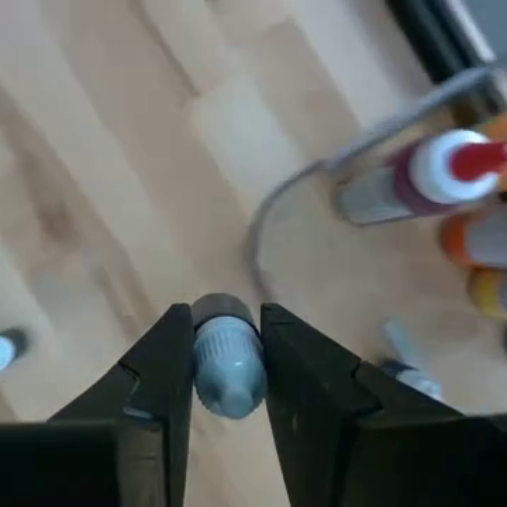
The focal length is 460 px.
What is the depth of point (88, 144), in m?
0.270
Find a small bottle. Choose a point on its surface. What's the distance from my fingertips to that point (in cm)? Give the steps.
Where the fingertips would meet: at (234, 330), depth ≈ 10.9 cm
Small bottle: at (438, 175), depth ≈ 17.5 cm
Forward = object depth - fingertip depth = 17.5 - 10.9 = 6.6 cm
Right of the fingertips ≈ 8.5 cm
Down from the fingertips ≈ -4.8 cm
Total distance = √(forward² + right² + down²) = √(6.6² + 8.5² + (-4.8)²) = 11.8 cm
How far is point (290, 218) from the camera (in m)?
0.273
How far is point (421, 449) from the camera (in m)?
0.047
